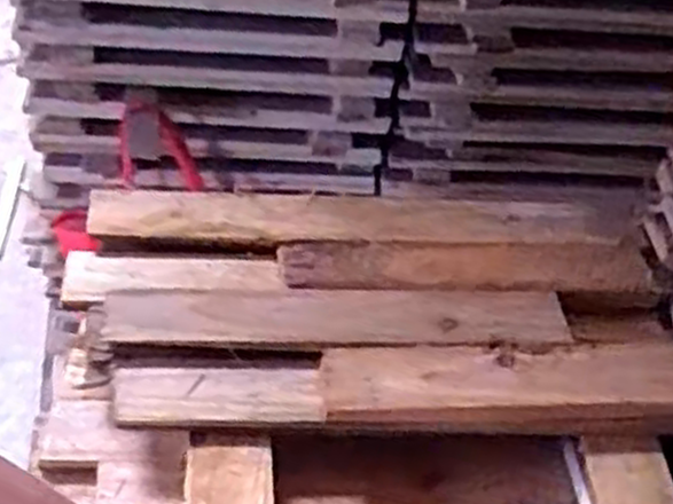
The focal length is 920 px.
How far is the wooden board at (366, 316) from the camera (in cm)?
74.4
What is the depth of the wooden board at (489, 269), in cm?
79.3
